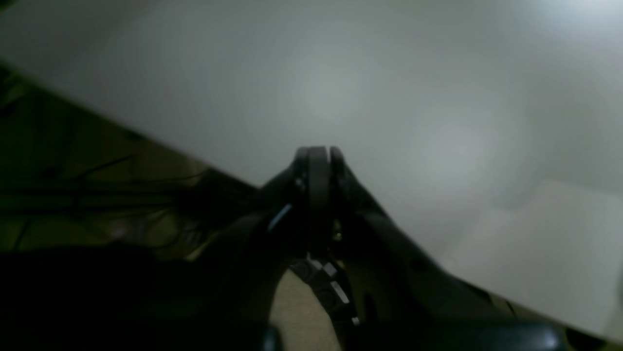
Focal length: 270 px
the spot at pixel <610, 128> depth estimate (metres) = 0.176
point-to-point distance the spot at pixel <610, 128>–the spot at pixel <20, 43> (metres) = 0.485
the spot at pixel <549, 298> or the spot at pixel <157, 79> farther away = spot at pixel <157, 79>
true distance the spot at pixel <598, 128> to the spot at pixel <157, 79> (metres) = 0.331
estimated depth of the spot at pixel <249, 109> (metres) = 0.207
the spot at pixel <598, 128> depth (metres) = 0.177
